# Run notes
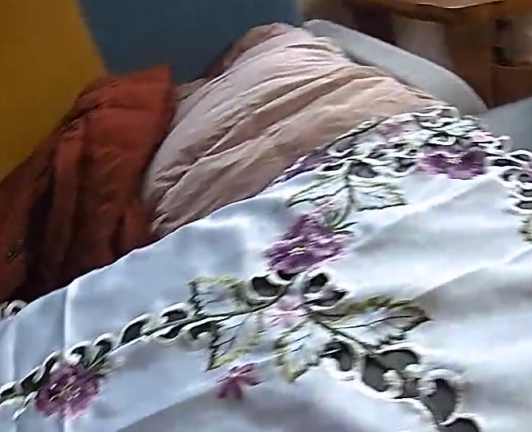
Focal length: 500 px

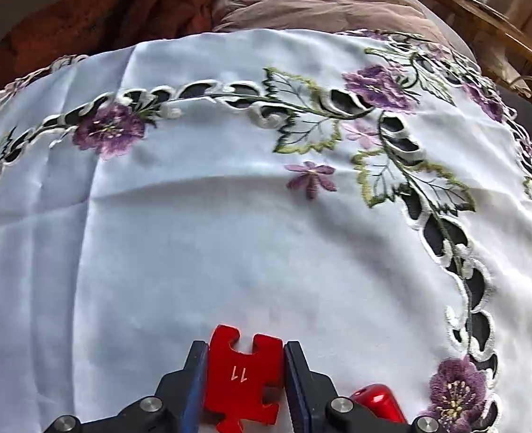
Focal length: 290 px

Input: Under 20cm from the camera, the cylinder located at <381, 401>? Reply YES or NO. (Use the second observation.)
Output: YES
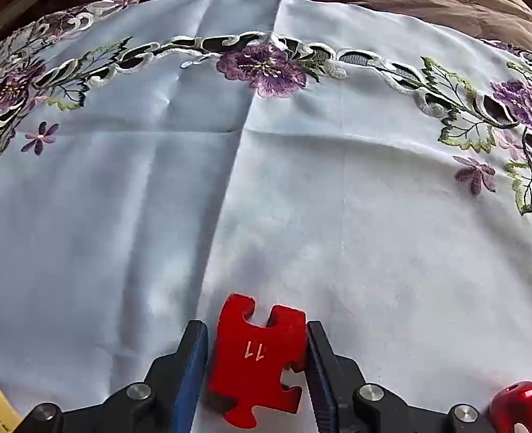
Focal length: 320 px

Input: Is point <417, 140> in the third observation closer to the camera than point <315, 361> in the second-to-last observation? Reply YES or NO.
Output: NO
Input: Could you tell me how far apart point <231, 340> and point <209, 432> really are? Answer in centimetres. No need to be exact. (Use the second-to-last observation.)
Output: Roughly 5cm
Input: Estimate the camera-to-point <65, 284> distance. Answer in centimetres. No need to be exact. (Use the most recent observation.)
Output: Roughly 13cm
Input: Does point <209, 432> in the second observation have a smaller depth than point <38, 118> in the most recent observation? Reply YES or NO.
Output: YES
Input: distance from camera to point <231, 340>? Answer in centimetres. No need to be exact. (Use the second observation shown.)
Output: Roughly 11cm
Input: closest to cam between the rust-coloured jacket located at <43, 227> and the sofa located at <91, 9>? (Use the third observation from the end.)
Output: The rust-coloured jacket
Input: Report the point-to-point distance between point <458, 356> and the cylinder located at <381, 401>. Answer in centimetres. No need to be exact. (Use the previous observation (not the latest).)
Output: Roughly 6cm
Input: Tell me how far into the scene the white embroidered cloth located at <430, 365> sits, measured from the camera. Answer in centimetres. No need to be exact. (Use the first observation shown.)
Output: Roughly 25cm
